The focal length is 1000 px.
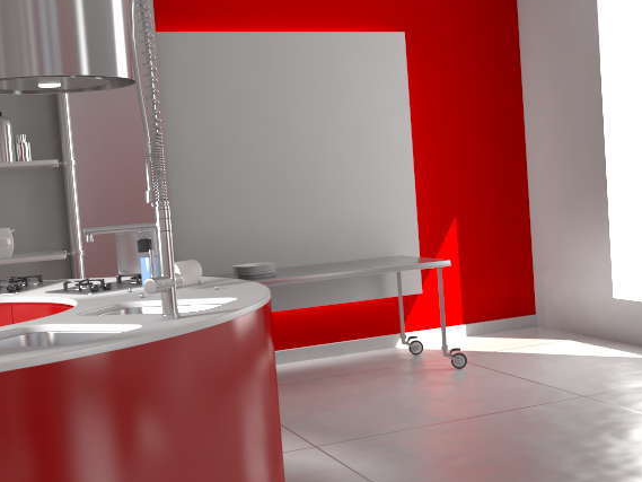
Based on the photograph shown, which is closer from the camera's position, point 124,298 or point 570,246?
point 124,298

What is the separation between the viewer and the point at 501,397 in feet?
17.4

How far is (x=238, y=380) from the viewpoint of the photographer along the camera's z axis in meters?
2.76

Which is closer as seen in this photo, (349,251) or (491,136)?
(349,251)

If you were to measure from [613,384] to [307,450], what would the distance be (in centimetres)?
185

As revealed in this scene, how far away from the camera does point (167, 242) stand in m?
2.68

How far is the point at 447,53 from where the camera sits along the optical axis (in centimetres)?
727

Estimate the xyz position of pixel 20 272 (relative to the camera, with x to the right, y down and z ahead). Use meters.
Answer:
(-1.74, 0.18, 6.02)

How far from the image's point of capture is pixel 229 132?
642 cm

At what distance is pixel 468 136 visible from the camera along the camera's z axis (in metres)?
7.35

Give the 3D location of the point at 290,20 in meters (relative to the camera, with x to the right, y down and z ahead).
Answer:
(-0.20, -1.50, 6.86)

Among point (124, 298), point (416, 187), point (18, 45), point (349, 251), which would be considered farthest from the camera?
point (416, 187)

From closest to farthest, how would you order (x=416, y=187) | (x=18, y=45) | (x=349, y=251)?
1. (x=18, y=45)
2. (x=349, y=251)
3. (x=416, y=187)

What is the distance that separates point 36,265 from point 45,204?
1.19ft

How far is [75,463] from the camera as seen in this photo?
2289 mm

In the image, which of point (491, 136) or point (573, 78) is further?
point (491, 136)

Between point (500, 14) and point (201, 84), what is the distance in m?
2.45

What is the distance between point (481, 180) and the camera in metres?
7.39

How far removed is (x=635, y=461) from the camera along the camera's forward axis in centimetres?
397

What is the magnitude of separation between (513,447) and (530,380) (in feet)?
4.51

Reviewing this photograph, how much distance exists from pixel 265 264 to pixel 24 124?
161 cm

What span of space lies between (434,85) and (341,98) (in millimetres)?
913

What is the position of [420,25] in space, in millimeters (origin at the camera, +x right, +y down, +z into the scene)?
(717, -1555, 7186)
